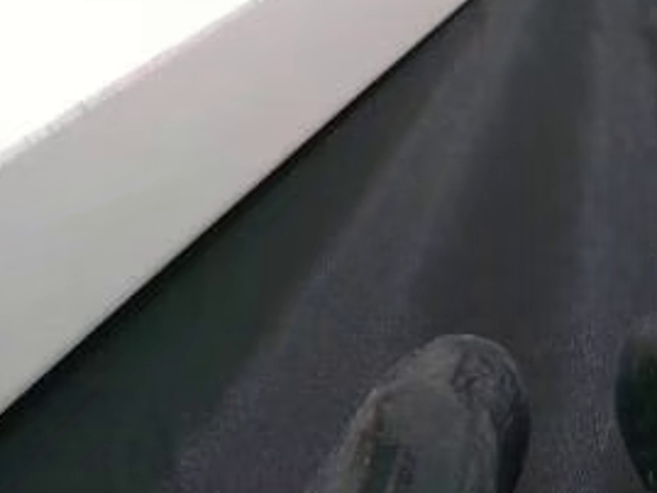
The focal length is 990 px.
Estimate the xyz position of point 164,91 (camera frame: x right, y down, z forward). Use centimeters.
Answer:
(-2.2, -2.2, 14.7)

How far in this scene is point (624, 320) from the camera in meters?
0.135

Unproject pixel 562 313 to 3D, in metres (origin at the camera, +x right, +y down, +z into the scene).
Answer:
(0.034, 0.010, 0.138)

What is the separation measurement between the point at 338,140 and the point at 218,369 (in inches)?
2.33

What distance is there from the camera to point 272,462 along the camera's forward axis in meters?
0.122

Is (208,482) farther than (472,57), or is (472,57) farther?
(472,57)

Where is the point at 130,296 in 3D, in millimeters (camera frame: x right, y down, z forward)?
(-29, 8, 154)

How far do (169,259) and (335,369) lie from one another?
1.40 inches

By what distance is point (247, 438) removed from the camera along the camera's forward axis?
4.96 inches

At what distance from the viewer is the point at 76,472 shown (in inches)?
5.06

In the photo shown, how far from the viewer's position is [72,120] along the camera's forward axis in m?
0.134

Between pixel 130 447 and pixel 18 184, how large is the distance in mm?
35

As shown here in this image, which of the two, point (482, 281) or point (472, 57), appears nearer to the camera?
point (482, 281)

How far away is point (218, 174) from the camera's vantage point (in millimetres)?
159

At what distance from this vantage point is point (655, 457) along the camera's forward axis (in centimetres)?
8.5

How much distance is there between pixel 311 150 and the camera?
18.0 cm

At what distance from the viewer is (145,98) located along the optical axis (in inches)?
5.64

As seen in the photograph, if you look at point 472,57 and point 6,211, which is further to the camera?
point 472,57

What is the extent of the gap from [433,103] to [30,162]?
0.083m

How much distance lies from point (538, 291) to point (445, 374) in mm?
60
